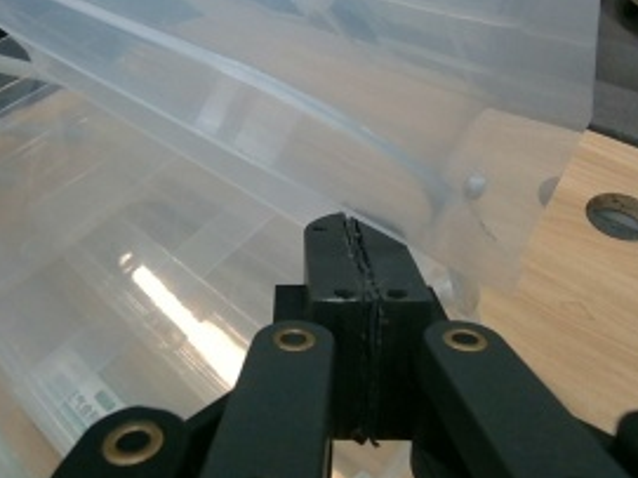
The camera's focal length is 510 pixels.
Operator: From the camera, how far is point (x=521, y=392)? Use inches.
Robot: Point (x=521, y=392) sits about 2.5in away.
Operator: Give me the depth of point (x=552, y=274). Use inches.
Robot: About 14.3in from the camera.
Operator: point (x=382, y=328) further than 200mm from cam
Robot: No
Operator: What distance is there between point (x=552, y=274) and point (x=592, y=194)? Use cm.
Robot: I'd say 9.3cm.
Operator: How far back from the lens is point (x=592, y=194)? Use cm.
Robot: 41.0cm or so.
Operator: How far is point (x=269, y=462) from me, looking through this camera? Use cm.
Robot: Roughly 5.3cm from the viewpoint.
